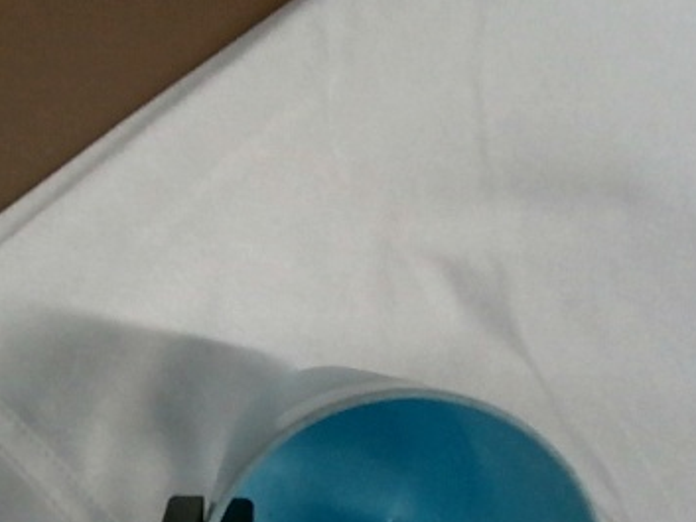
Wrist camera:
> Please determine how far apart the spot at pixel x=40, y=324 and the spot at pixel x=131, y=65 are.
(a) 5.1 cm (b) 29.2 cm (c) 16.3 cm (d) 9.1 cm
d
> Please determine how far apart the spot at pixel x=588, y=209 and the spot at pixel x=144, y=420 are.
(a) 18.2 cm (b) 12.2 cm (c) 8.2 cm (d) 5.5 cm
a
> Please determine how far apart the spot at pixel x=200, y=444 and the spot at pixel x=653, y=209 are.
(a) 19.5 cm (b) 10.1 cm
a
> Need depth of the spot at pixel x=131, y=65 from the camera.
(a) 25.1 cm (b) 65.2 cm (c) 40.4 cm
a
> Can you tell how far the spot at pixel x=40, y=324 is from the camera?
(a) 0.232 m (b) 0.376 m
a
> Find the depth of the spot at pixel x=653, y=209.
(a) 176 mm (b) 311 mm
b
